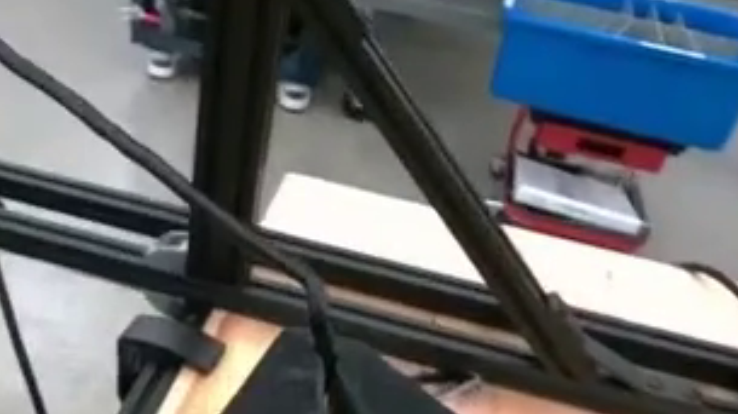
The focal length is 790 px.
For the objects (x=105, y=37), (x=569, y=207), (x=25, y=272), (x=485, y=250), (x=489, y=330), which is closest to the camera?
(x=485, y=250)

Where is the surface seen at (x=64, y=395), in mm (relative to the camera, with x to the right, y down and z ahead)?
(-543, 337, 1322)

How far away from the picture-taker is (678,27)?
1.924m

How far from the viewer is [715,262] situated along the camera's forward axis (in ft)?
7.105

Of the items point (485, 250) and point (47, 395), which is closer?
point (485, 250)

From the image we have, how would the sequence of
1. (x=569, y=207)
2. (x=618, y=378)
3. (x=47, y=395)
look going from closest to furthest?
(x=618, y=378) < (x=47, y=395) < (x=569, y=207)

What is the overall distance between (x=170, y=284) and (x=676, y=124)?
1583mm

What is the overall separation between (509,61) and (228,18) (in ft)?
5.026

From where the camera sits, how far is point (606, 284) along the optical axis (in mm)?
602

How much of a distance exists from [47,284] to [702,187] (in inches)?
75.84

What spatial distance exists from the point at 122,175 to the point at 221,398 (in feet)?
5.305

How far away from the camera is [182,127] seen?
2195 mm

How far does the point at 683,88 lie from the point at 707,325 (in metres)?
1.327

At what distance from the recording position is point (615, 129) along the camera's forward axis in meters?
1.915

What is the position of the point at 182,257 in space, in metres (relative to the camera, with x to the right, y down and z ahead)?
(-0.119, 0.032, 0.488)

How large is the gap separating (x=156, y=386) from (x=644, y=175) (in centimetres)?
227.5

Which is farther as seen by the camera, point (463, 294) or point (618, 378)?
point (463, 294)

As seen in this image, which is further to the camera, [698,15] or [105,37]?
[105,37]

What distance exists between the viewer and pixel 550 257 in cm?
61.6

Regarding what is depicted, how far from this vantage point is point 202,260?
0.477 metres

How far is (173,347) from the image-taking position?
44.6 centimetres

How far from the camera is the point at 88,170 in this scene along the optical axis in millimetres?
1934

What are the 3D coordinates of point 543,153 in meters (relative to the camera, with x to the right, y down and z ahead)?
(0.431, -0.133, 2.084)
